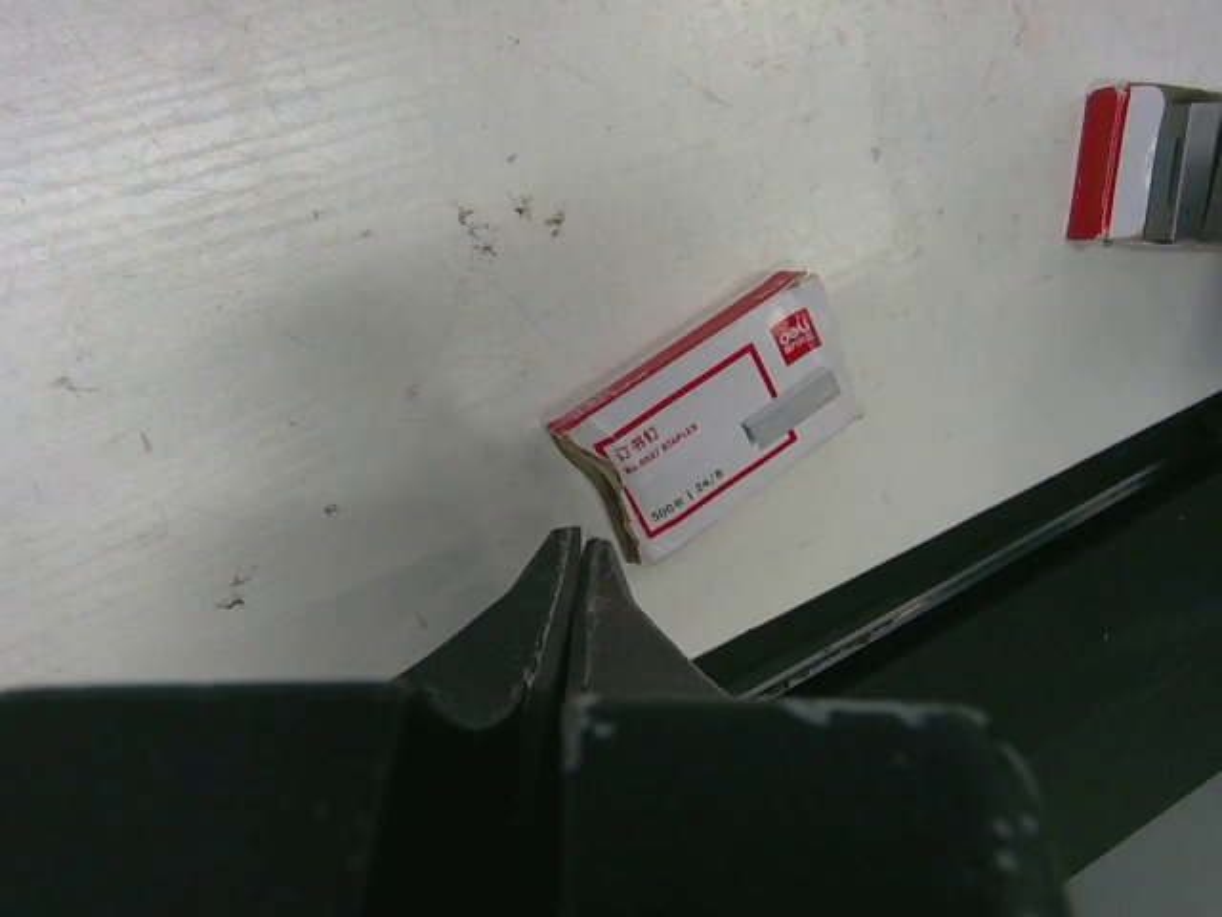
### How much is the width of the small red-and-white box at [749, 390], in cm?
It measures about 3.9 centimetres.

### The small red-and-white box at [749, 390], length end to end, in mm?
It measures roughly 64 millimetres.

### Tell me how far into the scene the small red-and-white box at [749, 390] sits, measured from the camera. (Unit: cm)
About 16.8 centimetres.

